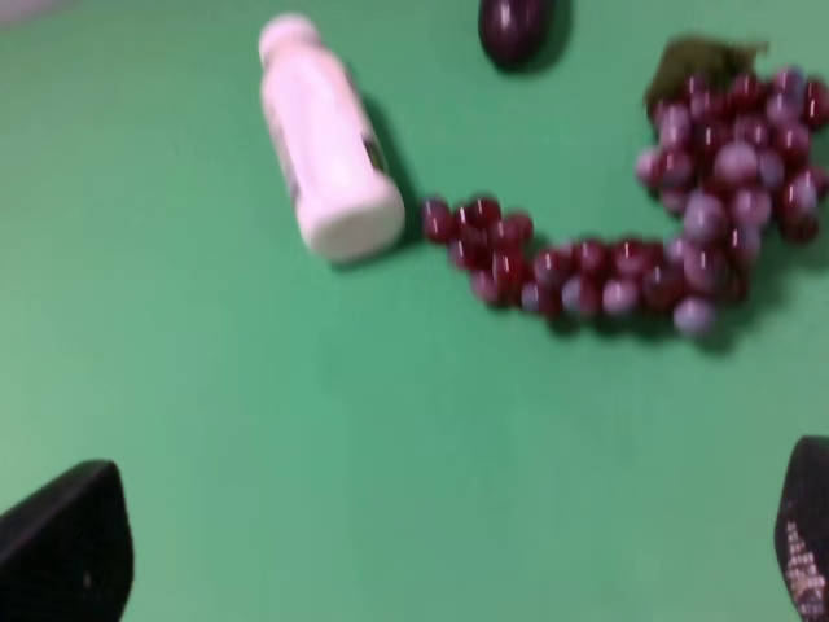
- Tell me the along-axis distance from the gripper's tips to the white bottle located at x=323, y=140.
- 273 millimeters
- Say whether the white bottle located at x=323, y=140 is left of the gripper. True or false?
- true
